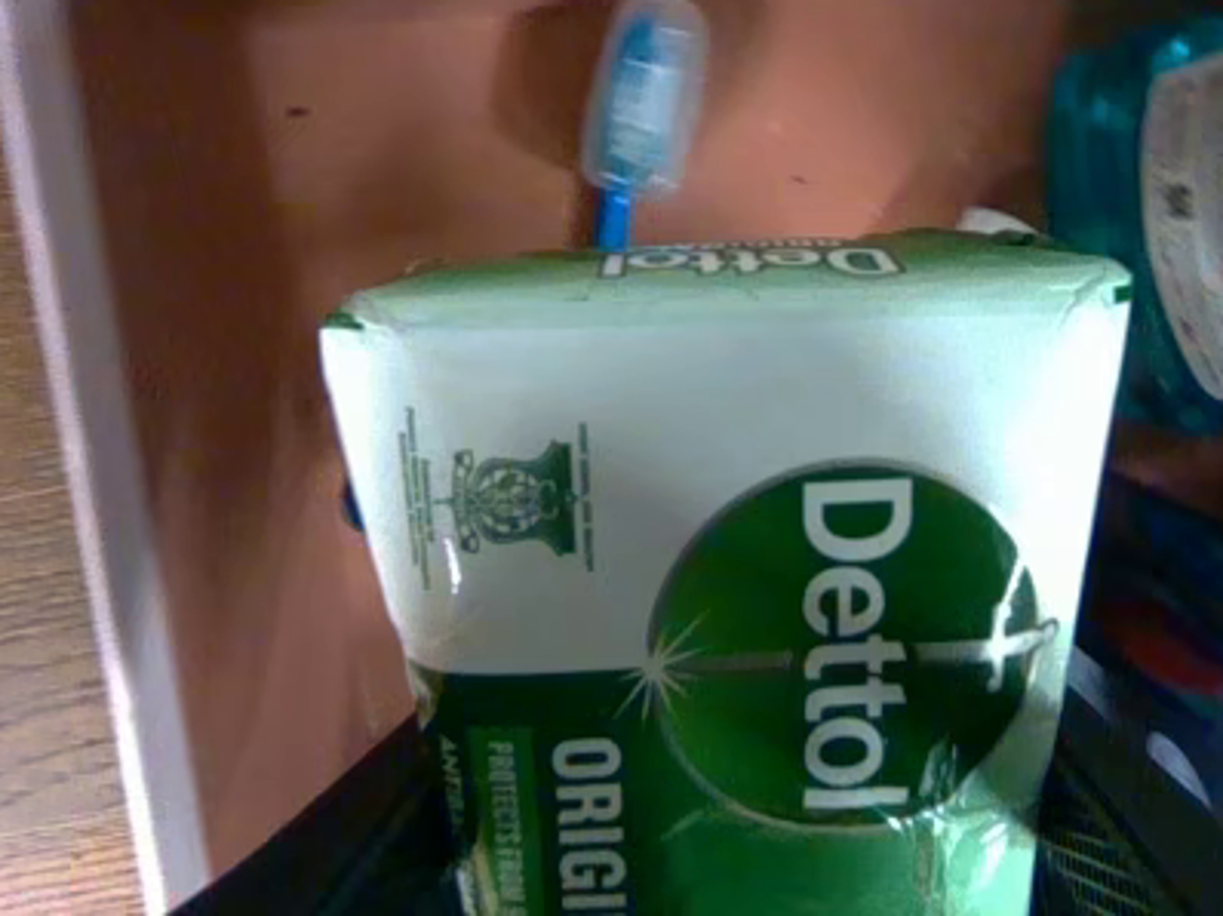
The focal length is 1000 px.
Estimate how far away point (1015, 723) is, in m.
0.070
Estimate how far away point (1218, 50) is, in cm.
15.5
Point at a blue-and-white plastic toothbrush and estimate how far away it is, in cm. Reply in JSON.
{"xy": [631, 136], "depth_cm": 18.4}
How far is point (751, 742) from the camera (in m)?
0.068
